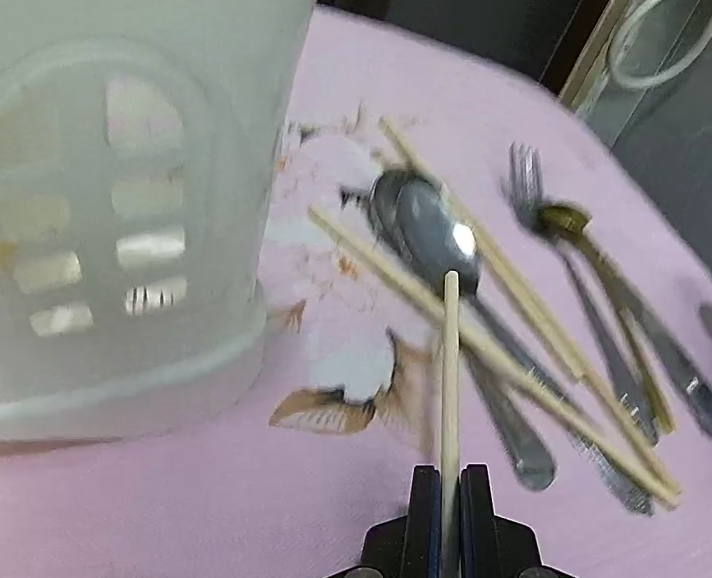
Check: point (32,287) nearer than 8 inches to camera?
yes

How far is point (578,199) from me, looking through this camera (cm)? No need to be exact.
about 30 centimetres

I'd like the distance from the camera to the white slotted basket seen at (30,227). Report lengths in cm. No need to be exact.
about 8 centimetres

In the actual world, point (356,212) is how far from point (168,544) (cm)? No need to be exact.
about 16 centimetres

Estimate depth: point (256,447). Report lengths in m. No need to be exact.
about 0.14 metres

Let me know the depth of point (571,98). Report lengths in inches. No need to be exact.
about 37 inches

